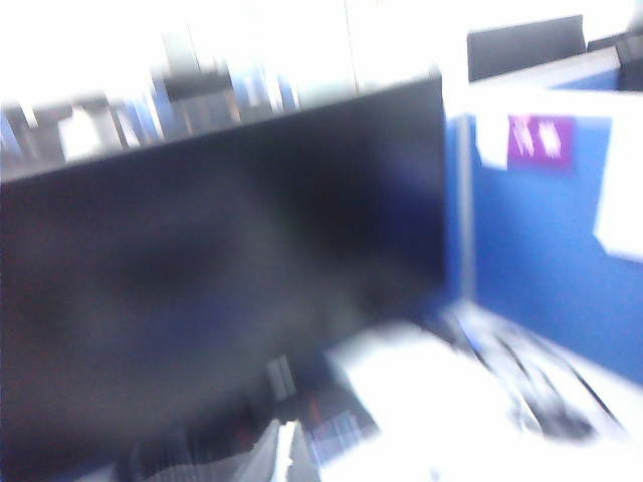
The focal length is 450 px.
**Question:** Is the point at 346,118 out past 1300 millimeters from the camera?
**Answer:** No.

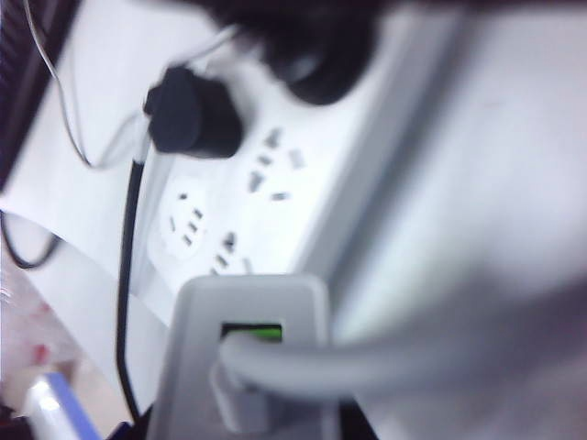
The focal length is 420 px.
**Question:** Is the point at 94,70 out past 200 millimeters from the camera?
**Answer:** Yes.

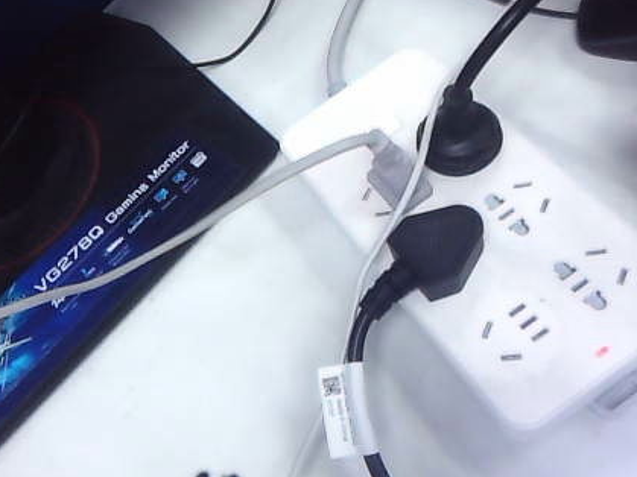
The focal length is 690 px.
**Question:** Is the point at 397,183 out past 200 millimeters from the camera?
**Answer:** Yes.

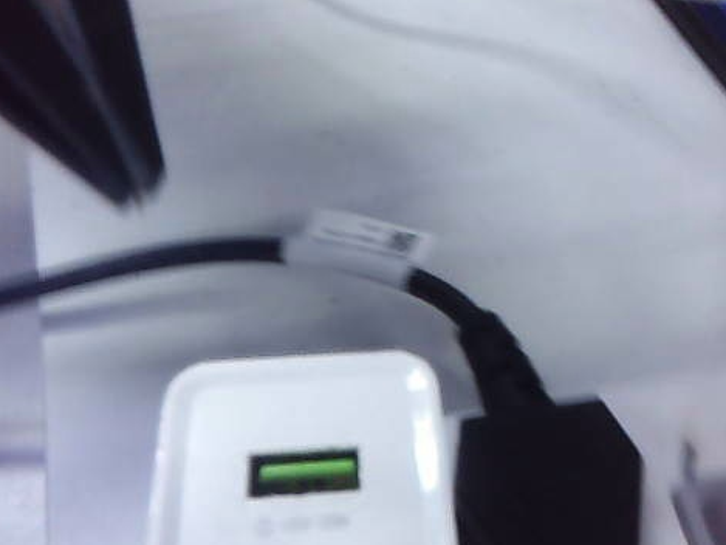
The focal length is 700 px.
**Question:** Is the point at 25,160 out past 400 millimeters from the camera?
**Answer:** No.

